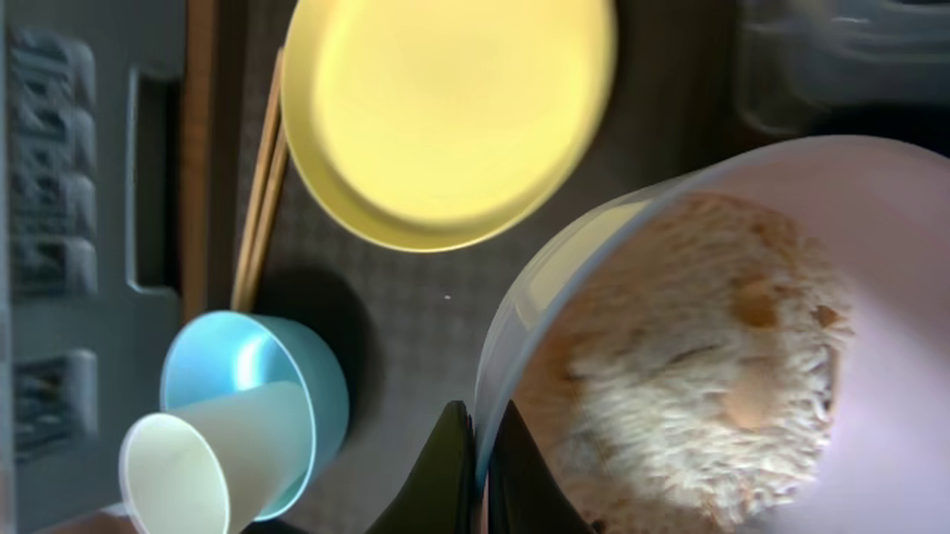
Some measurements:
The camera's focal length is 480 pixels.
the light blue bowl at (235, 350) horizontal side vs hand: Left
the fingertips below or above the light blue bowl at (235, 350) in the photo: Below
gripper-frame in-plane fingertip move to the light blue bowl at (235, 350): 15.6 centimeters to the left, 11.1 centimeters down
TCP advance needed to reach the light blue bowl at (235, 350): 19.1 centimeters
